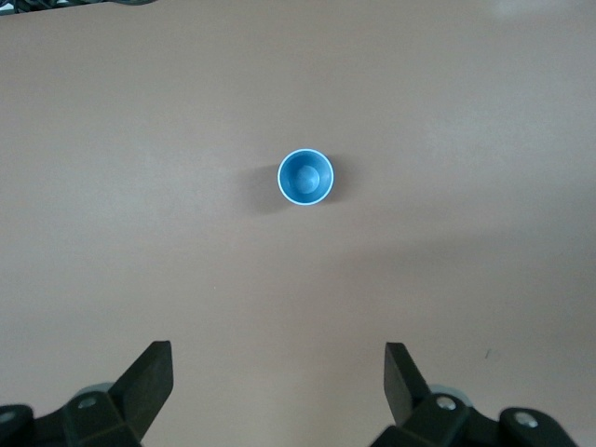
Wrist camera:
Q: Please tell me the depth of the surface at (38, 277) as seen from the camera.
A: 61.6cm
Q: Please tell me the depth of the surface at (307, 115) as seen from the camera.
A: 59.9cm
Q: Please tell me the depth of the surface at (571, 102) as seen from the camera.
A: 60.3cm
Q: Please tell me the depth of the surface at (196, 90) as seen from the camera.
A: 59.3cm
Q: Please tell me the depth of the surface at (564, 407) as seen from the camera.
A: 65.1cm
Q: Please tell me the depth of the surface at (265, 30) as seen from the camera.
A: 58.7cm
